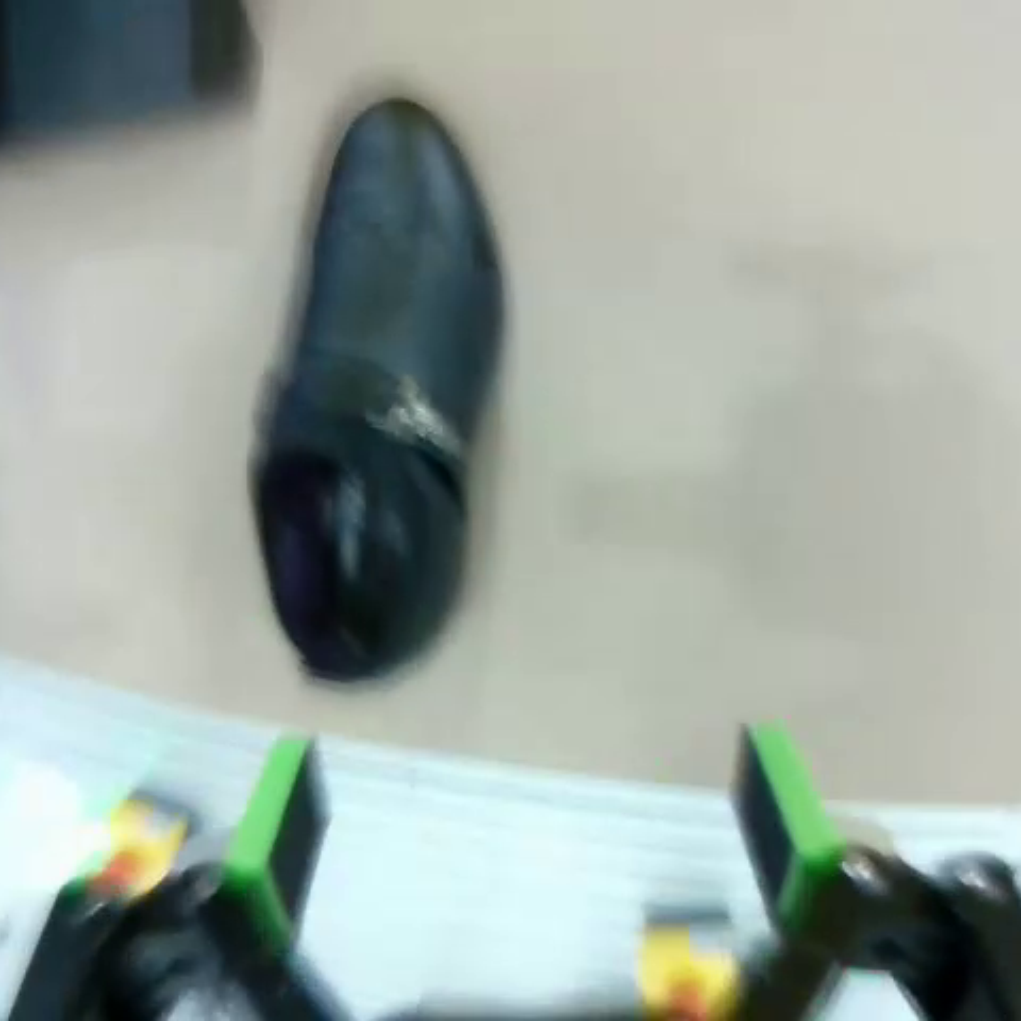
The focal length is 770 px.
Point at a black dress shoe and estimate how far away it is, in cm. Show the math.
Position in the image: (394, 341)
Edge pixels: (276, 373), (482, 409)
Size in pixels = √((482 - 276)² + (409 - 373)²) = 209 px
True size ≈ 8.8 cm
Distance = focal length × true size / size in pixels = 770 × 8.8 / 209 = 32.4 cm
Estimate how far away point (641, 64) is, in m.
0.31
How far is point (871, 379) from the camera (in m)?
0.32
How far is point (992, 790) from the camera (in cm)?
35.8
